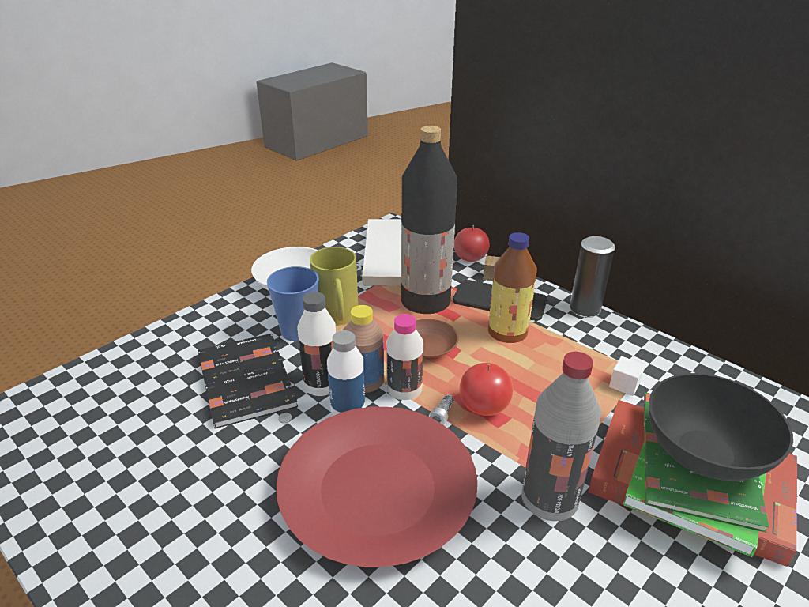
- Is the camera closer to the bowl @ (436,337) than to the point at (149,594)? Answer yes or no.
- no
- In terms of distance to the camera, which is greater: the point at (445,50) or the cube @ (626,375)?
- the point at (445,50)
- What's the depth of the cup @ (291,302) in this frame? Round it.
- 0.98 m
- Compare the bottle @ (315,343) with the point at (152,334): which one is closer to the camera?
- the bottle @ (315,343)
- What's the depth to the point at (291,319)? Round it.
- 1.00 m
